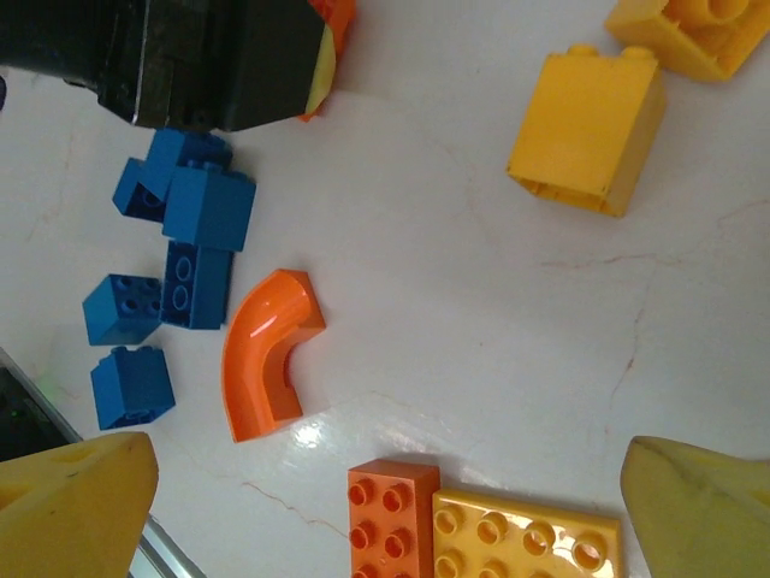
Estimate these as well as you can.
Query: The arm must reach the orange brick near column 391, row 518, starting from the yellow brick near column 586, row 129; which direction across the image is that, right or left?
Result: left
Query: Taking the top-left corner as the origin, which would have the maximum y pixel coordinate, the orange arch near column 271, row 349 or the yellow brick near column 586, row 129?
Result: the orange arch
Query: Suppose the picture is spun 180°: on which side of the yellow brick near column 586, row 129 does the orange arch near column 271, row 349 land, right or left?
Result: right
Query: Would packing the orange arch near column 271, row 349 away shrink the tally of items left of the gripper in the camera's view?
Result: yes
